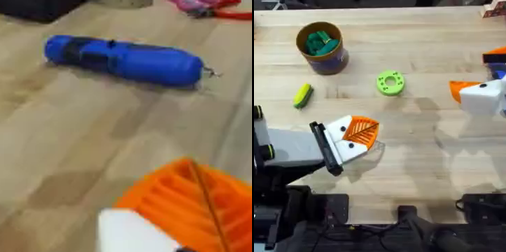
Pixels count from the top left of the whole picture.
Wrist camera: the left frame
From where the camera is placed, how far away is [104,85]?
61.7cm

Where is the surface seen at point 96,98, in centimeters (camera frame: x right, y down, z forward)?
(-3.6, -3.2, 58.9)

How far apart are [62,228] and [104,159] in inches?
4.10

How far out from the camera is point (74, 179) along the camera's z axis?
0.452 metres

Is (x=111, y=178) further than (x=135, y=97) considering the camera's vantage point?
No

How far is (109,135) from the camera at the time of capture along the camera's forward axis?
521mm

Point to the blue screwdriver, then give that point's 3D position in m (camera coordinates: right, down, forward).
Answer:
[123, 61], at (-0.004, -0.080, 0.615)

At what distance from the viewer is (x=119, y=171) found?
0.470 meters

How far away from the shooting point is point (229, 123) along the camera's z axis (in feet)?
1.845

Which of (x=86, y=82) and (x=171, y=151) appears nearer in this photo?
(x=171, y=151)

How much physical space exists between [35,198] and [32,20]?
1.451ft

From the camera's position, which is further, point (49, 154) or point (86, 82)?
point (86, 82)

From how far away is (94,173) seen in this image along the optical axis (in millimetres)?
464

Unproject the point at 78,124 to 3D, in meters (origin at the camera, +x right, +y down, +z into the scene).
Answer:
(-0.052, -0.001, 0.535)

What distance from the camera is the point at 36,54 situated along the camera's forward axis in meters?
0.684

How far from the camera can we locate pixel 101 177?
0.459 meters

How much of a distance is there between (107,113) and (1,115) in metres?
0.119

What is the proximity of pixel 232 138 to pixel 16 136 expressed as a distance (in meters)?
0.228
